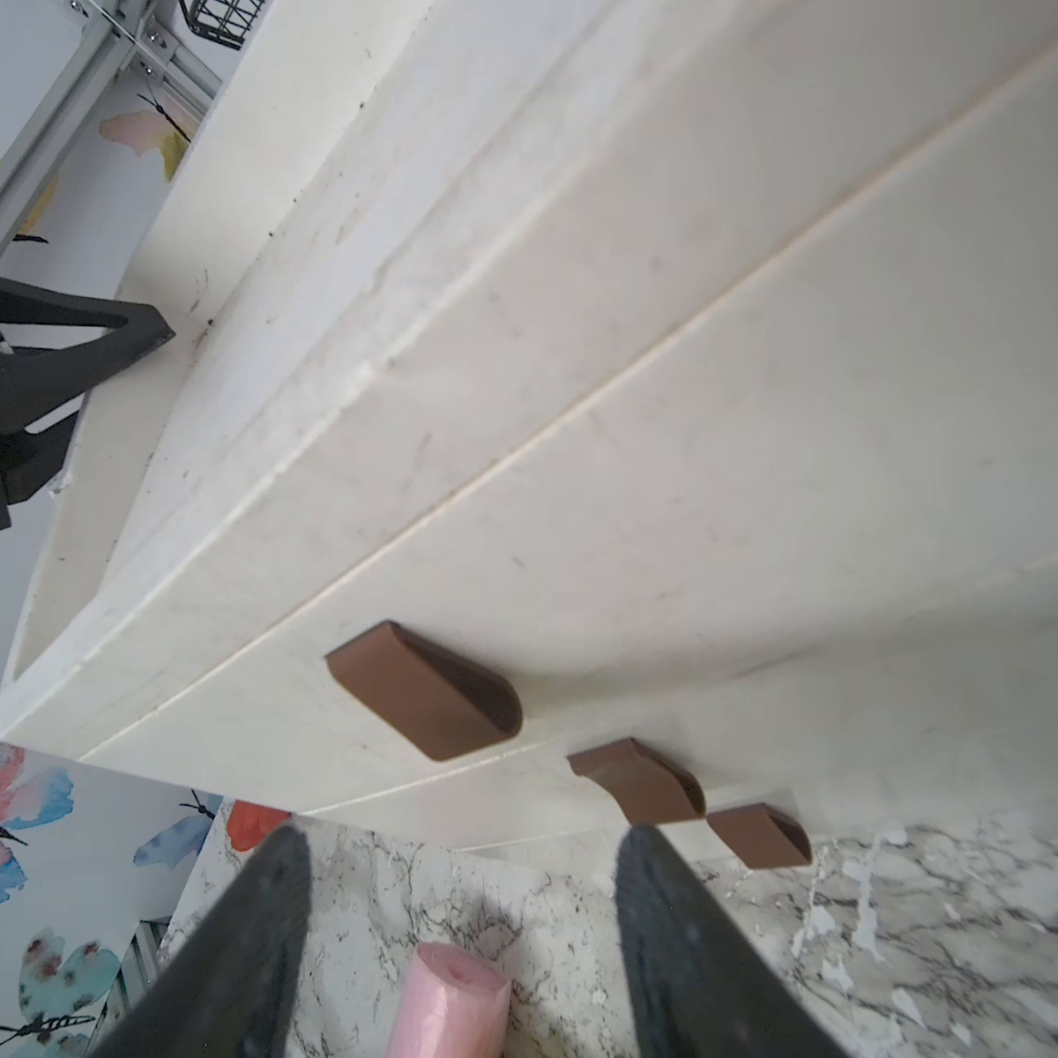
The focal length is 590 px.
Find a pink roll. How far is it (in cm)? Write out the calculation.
Location: (447, 1002)
Edge pixels: (401, 998), (510, 1014)
Size in pixels = sqrt((510 - 401)**2 + (1014 - 998)**2) = 110 px
True size ~ 5.1 cm
Depth = focal length * true size / size in pixels = 590 * 5.1 / 110 = 27.4 cm
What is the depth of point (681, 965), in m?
0.070
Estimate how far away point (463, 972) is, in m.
0.282
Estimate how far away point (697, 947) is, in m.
0.068
